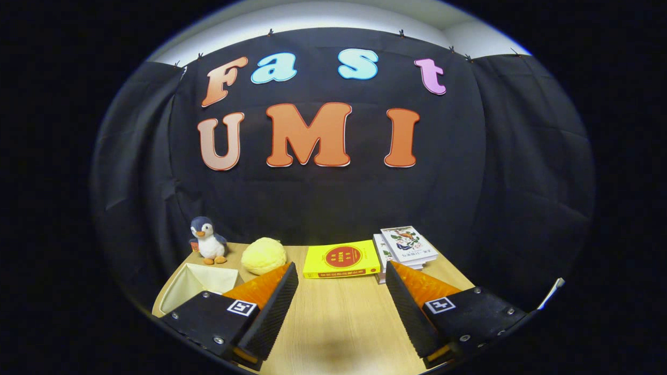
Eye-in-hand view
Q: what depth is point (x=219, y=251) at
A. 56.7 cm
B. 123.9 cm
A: A.
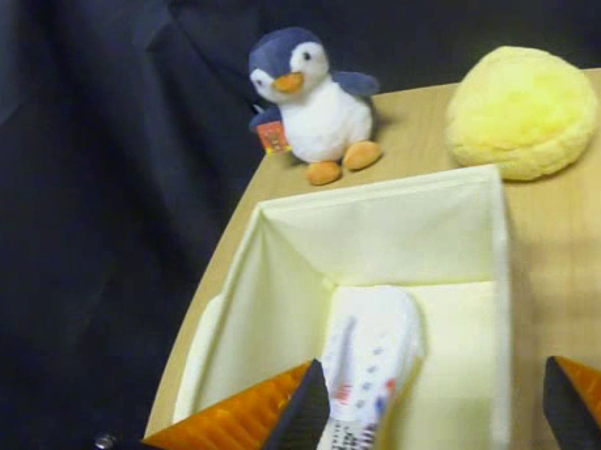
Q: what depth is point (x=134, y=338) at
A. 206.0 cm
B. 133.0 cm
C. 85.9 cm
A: C.
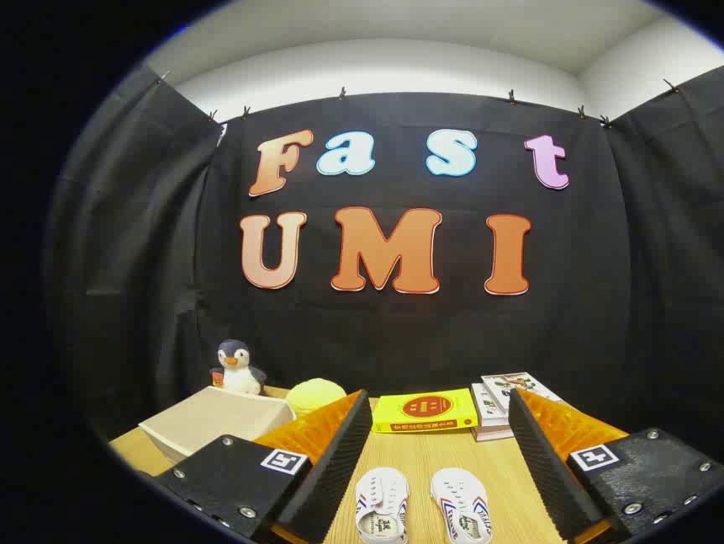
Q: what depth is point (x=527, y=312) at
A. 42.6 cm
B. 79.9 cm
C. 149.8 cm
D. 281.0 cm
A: B.
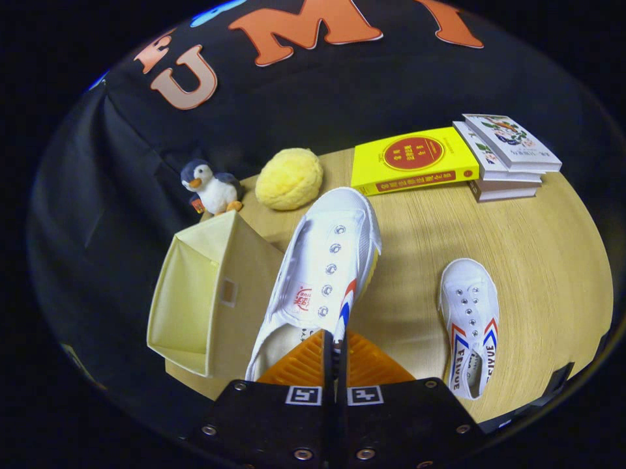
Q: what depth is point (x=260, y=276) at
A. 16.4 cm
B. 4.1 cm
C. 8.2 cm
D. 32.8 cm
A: D.
